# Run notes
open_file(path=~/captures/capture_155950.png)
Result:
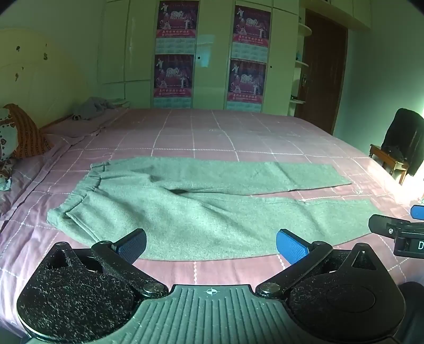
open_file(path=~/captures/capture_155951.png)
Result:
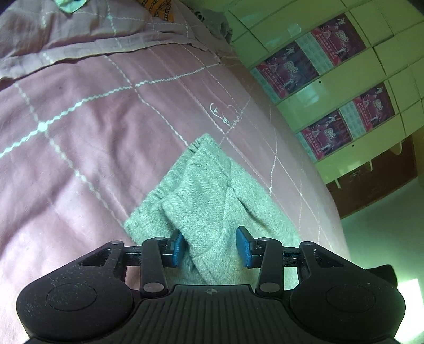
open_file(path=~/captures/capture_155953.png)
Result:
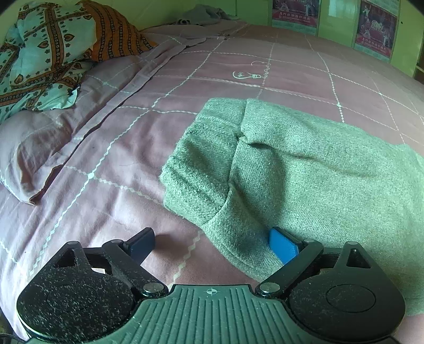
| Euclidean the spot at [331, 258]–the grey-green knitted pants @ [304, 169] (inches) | 3.7 |
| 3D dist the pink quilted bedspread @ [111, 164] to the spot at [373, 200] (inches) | 11.1 |
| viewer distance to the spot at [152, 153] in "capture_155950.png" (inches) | 26.9 |
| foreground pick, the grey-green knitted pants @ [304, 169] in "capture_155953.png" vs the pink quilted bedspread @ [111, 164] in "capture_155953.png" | grey-green knitted pants |
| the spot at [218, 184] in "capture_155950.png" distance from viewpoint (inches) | 20.6 |
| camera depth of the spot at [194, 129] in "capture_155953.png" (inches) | 6.8 |
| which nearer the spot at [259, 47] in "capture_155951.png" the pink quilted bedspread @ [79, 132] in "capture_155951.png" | pink quilted bedspread @ [79, 132] in "capture_155951.png" |
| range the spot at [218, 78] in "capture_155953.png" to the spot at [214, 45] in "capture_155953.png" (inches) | 9.3 |
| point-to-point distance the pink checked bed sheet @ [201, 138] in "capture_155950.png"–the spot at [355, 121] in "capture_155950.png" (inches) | 112.7 |
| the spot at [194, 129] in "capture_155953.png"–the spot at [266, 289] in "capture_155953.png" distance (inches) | 5.7 |
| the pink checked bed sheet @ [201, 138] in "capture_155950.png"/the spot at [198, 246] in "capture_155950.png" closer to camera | spot at [198, 246] in "capture_155950.png" |
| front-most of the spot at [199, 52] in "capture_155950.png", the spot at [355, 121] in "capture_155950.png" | spot at [199, 52] in "capture_155950.png" |
